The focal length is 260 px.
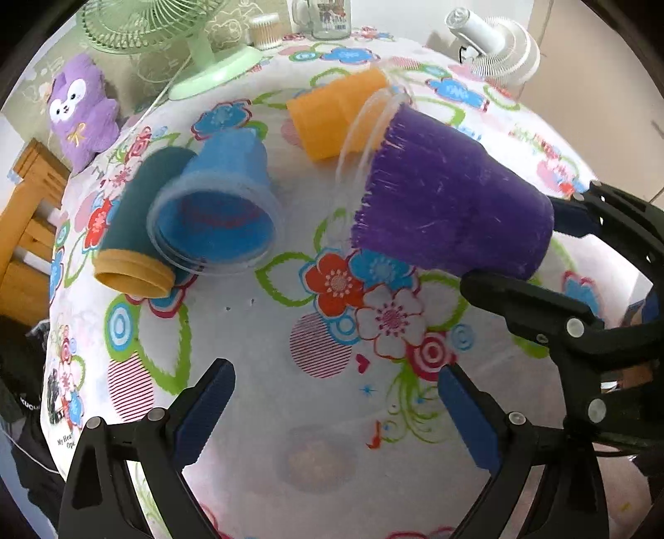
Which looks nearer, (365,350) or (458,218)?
(458,218)

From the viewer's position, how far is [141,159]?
8.60 inches

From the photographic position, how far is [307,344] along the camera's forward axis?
5.65 inches

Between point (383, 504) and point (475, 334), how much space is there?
12.0cm

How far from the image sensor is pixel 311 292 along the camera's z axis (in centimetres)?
15.3

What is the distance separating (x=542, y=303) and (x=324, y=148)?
0.524 ft

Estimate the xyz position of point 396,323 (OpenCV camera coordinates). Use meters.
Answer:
(0.036, 0.020, 0.144)

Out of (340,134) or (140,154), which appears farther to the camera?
(140,154)

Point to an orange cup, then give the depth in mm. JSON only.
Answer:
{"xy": [332, 118], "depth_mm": 140}

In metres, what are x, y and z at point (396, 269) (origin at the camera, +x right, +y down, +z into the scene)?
(0.039, -0.012, 0.154)

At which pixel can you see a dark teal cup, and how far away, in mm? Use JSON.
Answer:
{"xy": [137, 232], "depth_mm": 115}

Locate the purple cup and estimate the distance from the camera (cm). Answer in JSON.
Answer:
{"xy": [448, 207], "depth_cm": 7.3}

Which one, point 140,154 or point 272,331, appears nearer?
point 272,331

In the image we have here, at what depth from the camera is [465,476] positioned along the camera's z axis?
0.363 ft

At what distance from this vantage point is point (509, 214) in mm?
70

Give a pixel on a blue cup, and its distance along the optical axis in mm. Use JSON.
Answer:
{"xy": [220, 212], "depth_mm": 164}

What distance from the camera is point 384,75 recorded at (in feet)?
0.41

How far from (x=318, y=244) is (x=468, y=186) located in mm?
107

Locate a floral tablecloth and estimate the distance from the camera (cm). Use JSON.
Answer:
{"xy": [257, 373], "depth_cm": 14.0}

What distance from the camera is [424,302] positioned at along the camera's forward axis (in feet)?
0.48

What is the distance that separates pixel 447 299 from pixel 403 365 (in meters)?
0.05

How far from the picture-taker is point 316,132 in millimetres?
147

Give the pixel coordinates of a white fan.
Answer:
[498, 46]
